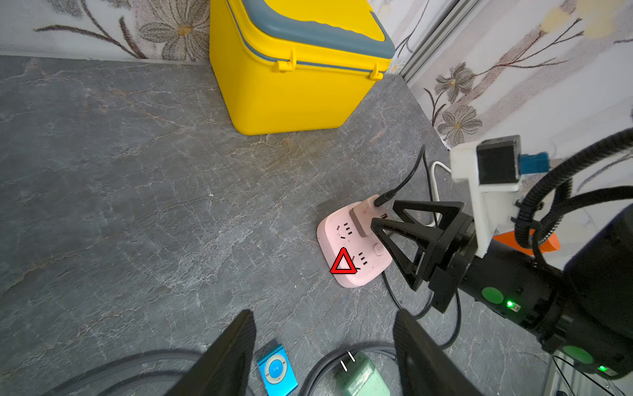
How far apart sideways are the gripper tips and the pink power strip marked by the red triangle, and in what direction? Right by 27 millimetres.
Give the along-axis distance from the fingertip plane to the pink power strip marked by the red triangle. Roughly 156 millimetres.
